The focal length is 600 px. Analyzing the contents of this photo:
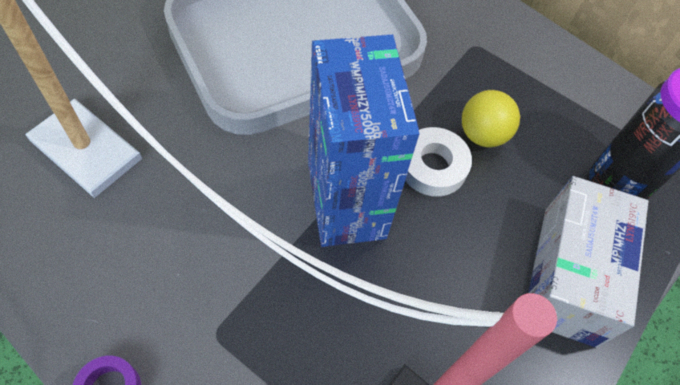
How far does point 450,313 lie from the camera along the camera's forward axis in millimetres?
270

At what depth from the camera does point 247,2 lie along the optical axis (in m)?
0.70

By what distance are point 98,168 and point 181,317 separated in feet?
0.54

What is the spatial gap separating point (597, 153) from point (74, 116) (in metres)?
0.51

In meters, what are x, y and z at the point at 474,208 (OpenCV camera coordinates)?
(0.131, 0.016, 0.587)

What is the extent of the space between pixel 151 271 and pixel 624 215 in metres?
0.41

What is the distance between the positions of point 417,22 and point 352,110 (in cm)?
29.1

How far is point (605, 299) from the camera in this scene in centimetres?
47.7

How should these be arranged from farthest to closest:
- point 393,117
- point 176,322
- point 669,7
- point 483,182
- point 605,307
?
1. point 669,7
2. point 483,182
3. point 176,322
4. point 605,307
5. point 393,117

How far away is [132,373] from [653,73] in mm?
748

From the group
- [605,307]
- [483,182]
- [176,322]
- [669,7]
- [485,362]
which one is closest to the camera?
[485,362]

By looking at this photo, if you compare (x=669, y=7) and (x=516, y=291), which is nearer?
(x=516, y=291)

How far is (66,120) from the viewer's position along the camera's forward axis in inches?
21.02

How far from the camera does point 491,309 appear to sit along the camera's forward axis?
0.54 meters

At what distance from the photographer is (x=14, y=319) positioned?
509 mm

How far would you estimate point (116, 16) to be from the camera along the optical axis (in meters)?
0.68

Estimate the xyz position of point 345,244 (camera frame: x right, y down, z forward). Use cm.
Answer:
(0.5, 4.8, 56.0)

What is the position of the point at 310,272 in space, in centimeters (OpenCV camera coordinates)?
(-1.8, 4.9, 36.9)

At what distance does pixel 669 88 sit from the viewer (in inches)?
18.91

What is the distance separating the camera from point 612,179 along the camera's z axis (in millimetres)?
569

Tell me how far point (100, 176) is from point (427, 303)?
389 millimetres

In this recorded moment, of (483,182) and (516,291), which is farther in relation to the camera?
(483,182)
